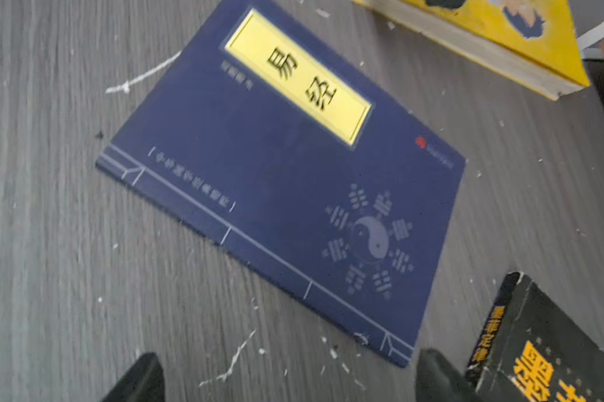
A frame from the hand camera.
**Looking through the camera, which side of the dark purple-blue book @ [265, 143] does the yellow book @ [509, 29] not sit on, left or right?**
left

**Scanning the picture left to right like English text, which would you reach first, the dark purple-blue book @ [265, 143] or the yellow book @ [509, 29]?**
the dark purple-blue book

**Adding atmospheric haze in post, where far objects fade toward gray, which of the yellow book @ [509, 29] or the dark purple-blue book @ [265, 143] would fade more toward gray?**
the yellow book

